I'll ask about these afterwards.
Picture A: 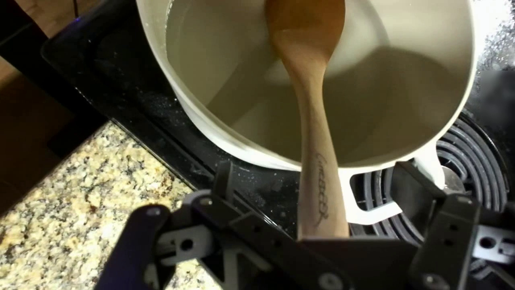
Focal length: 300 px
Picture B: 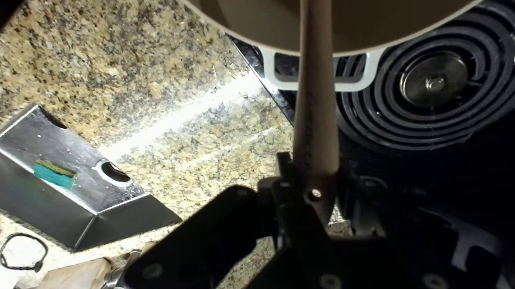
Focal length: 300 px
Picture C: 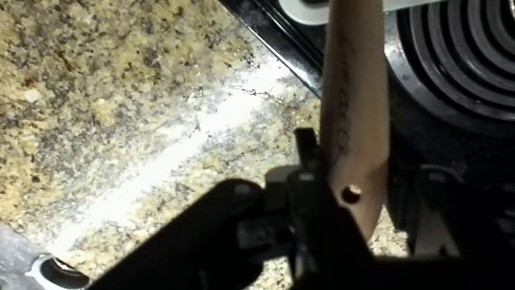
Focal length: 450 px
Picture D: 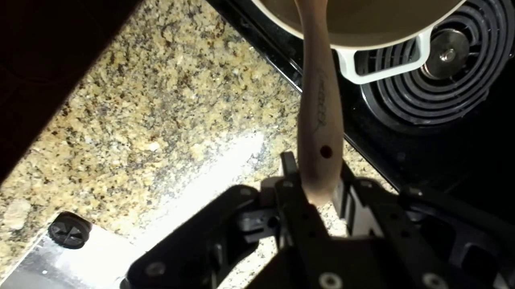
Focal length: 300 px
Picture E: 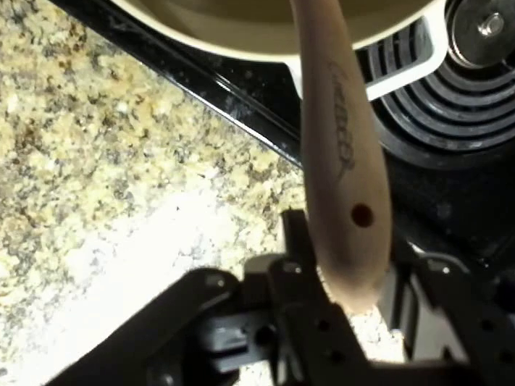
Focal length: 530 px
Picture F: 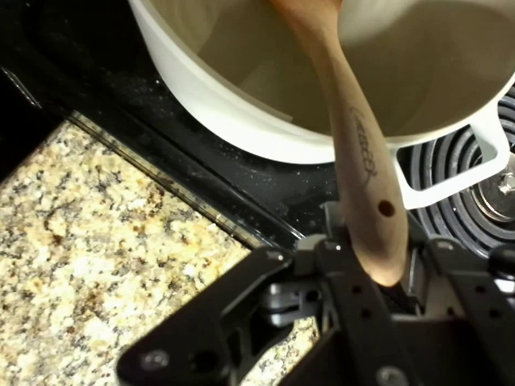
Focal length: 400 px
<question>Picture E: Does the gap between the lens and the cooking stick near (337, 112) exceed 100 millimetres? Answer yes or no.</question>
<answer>Yes.</answer>
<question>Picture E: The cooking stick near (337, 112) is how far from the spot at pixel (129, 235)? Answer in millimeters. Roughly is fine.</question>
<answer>330 millimetres.</answer>
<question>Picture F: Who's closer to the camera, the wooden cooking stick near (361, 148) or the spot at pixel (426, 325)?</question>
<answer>The spot at pixel (426, 325).</answer>
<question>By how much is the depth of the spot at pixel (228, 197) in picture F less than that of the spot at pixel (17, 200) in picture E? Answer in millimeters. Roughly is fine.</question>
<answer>132 millimetres.</answer>
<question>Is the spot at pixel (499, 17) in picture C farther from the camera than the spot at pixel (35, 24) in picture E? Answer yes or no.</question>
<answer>No.</answer>
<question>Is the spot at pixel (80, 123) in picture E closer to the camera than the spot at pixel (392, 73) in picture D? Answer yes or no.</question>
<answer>No.</answer>
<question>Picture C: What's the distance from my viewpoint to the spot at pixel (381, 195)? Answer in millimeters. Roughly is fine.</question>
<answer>150 millimetres.</answer>
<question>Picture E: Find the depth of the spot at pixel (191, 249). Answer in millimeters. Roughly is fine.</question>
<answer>468 millimetres.</answer>
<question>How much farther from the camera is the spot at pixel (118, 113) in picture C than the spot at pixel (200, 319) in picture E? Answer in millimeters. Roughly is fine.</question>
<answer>309 millimetres.</answer>
